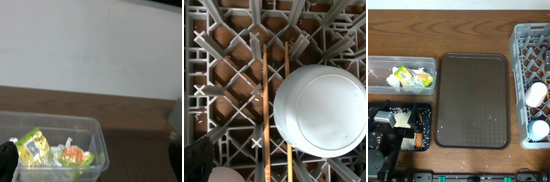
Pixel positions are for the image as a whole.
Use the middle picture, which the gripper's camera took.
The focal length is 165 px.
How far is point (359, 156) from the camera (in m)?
0.254
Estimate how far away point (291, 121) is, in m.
0.169
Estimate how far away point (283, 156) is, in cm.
25.1
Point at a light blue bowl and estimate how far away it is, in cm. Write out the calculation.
Position in the image: (322, 110)
Opposite edges: (313, 155), (331, 67)
Apparent size = sqrt((331 - 313)^2 + (155 - 67)^2) = 90 px
Real size ≈ 9.6 cm
Depth = focal length * real size / apparent size = 165 * 9.6 / 90 = 17.6 cm
